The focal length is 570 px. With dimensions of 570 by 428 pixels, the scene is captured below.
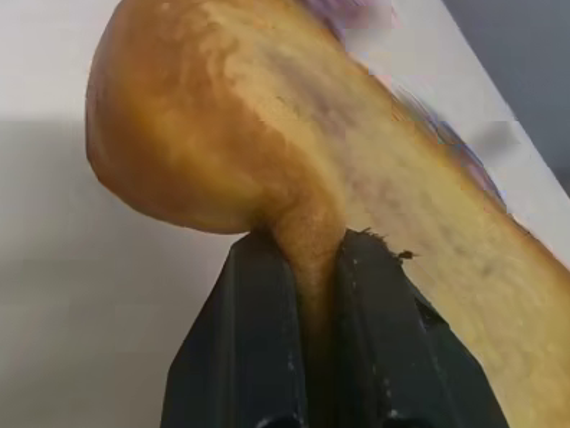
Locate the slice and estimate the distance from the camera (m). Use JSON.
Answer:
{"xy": [225, 117], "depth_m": 0.086}

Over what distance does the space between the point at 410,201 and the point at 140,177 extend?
6.2 cm

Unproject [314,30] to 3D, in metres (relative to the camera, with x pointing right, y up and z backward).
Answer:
(0.007, 0.043, -0.135)

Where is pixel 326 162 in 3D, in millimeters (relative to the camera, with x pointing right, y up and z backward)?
(7, 9, -98)

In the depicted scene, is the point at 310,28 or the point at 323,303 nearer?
the point at 323,303

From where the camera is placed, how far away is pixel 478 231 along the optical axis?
0.14 metres

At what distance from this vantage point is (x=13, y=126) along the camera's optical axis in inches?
7.48

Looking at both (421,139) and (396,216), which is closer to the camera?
(396,216)

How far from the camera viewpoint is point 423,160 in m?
0.14

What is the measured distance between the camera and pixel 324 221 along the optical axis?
0.09 m

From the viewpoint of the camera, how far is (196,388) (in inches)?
2.54

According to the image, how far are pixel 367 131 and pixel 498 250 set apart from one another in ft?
0.15

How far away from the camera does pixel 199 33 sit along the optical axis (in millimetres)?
93

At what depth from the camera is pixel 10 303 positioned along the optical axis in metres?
0.16

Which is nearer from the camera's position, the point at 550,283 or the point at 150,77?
the point at 150,77

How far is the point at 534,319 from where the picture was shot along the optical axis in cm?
13.6
